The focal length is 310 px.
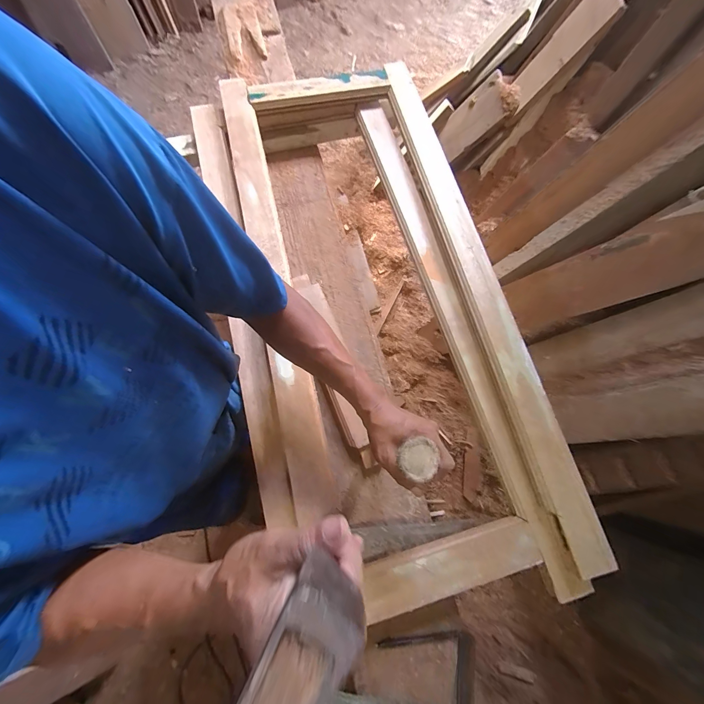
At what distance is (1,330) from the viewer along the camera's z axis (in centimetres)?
17.0

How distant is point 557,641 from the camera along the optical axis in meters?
0.91

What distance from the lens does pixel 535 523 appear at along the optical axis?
1.714 feet

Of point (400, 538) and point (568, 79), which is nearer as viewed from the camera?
point (400, 538)

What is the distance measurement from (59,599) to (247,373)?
365 mm

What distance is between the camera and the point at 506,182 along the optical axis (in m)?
1.11

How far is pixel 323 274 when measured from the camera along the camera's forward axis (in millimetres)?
735

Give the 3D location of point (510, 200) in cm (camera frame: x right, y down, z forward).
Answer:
(54.6, -52.1, 105.8)

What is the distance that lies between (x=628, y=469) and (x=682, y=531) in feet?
0.94

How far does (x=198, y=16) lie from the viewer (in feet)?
5.68

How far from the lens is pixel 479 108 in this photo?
112.4 cm

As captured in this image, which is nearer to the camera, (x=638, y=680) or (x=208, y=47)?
(x=638, y=680)

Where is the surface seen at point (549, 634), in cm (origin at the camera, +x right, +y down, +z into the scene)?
(59.2, 85.0, 92.0)

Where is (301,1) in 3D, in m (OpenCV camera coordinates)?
(-0.310, -2.152, 1.881)

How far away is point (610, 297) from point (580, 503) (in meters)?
0.48

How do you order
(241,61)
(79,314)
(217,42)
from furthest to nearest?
(217,42)
(241,61)
(79,314)

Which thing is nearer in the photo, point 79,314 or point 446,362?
point 79,314

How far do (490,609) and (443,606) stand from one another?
634mm

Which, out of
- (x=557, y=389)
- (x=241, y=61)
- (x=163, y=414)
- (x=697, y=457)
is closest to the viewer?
(x=163, y=414)

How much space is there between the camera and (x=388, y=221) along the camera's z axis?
1.40m

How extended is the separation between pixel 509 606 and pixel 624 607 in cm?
30.1

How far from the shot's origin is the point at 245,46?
944 mm

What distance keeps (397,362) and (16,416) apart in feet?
3.46
